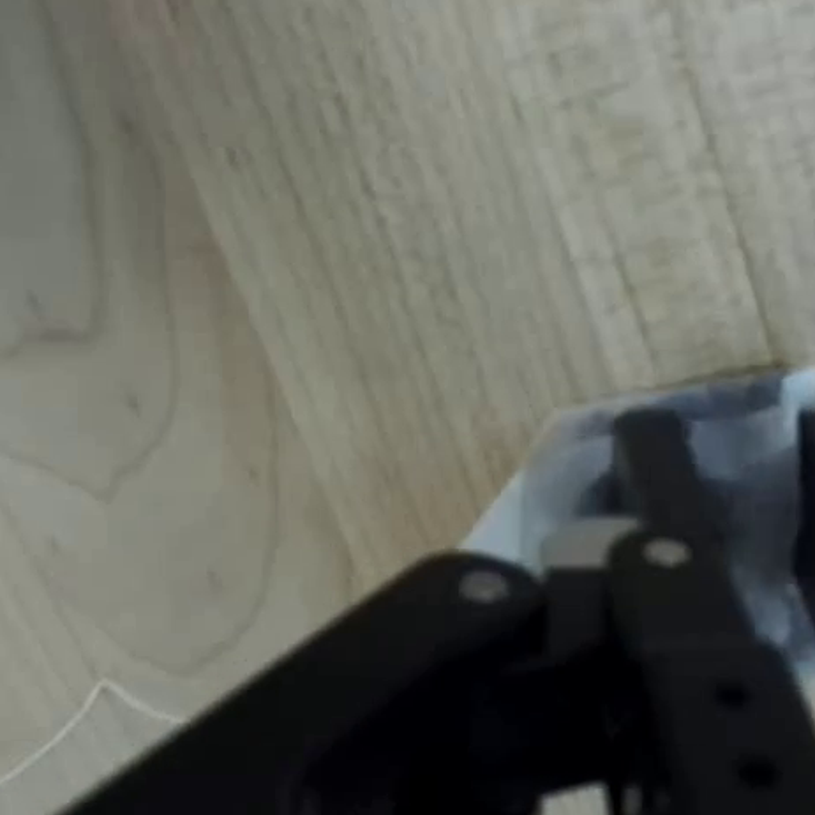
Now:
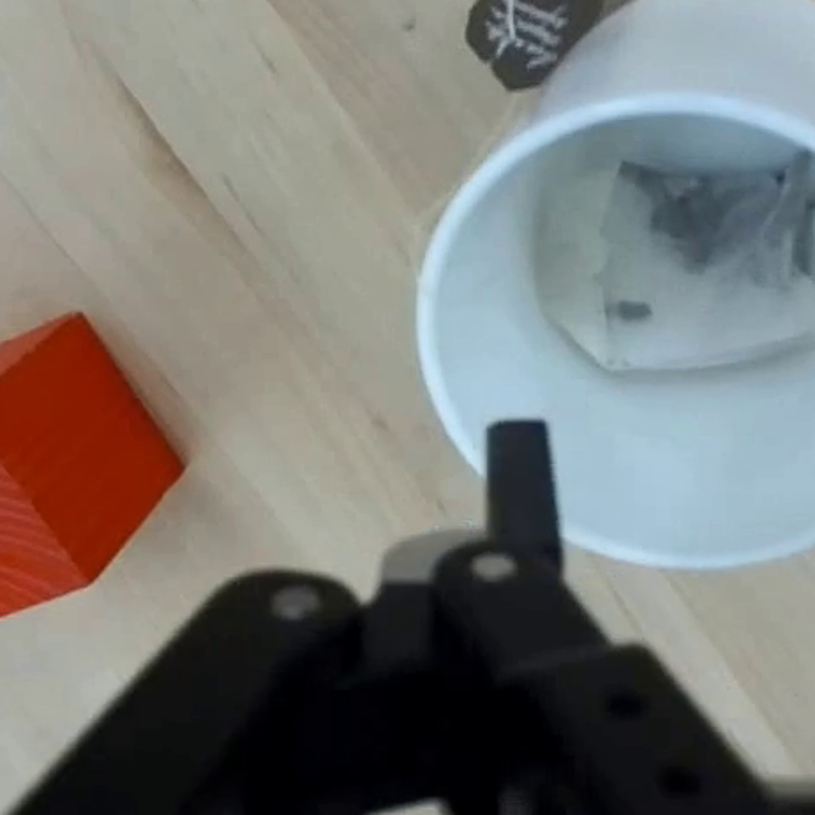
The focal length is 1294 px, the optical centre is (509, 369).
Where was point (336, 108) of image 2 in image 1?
out of view
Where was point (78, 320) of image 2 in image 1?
out of view
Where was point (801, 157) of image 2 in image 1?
out of view
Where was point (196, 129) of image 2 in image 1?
out of view
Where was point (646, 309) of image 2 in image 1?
out of view
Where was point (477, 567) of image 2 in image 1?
on the gripper
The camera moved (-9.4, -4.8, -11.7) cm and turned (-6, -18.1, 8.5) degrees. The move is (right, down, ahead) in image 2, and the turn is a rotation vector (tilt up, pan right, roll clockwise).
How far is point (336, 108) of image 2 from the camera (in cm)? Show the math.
Match in image 1: out of view, so can't triangulate
Depth by eye ≈ 28.2 cm
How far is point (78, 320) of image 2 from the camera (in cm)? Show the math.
Match in image 1: out of view, so can't triangulate
Depth by eye ≈ 32.2 cm
